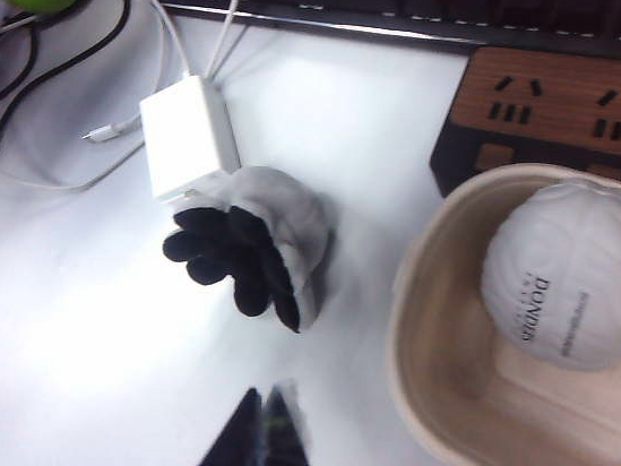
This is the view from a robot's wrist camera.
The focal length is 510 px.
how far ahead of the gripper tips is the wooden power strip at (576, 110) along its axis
14.4 centimeters in the pointing direction.
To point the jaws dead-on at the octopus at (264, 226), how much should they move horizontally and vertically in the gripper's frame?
The gripper should go 1.3 centimeters to the left and 4.2 centimeters down.
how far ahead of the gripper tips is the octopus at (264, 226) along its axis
11.2 centimeters in the pointing direction.
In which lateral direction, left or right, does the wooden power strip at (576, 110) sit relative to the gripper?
Easy: right.
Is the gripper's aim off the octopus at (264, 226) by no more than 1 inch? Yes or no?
No.
